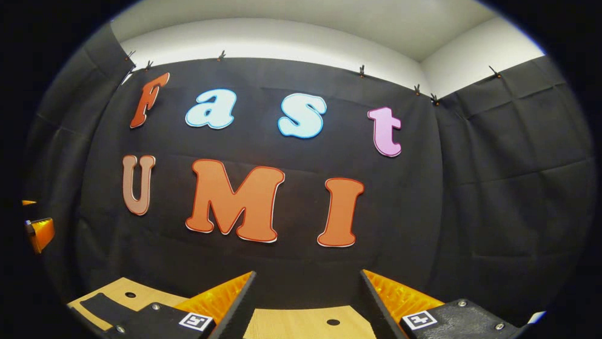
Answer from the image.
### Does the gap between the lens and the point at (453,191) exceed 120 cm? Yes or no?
No.

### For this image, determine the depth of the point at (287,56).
The distance from the camera to the point at (287,56) comes out to 130.7 cm.

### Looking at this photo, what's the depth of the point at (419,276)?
Relative to the camera, the point at (419,276) sits at a depth of 75.5 cm.

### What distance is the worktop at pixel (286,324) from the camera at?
The worktop at pixel (286,324) lies at roughly 52.4 cm from the camera.

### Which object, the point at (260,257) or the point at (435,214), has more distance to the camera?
Of the point at (260,257) and the point at (435,214), the one sitting further away is the point at (435,214).

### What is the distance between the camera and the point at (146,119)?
The point at (146,119) has a depth from the camera of 69.4 cm.

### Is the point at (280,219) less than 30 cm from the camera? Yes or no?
No.

